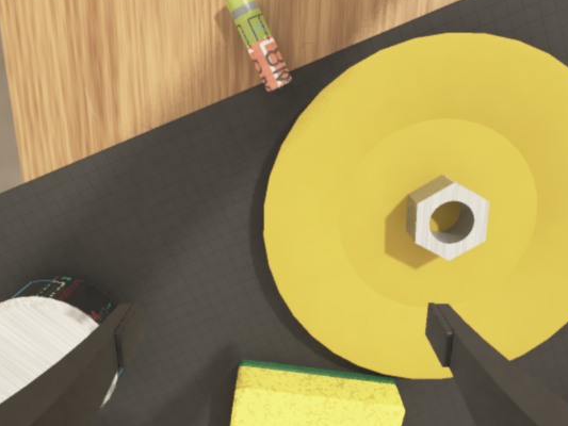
The distance between the lens and the can at (33, 332) is 25.5 cm.
The distance of the battery at (258, 38) from the nut at (459, 231) is about 15.2 cm.
The z-distance from the camera to the battery at (258, 38) is 22.9 cm.
As far as I can tell, pixel (103, 140) is 25.9 cm from the camera.
The z-distance from the camera to pixel (414, 425) is 31.6 cm.
The depth of the sponge at (312, 415) is 27.6 cm.
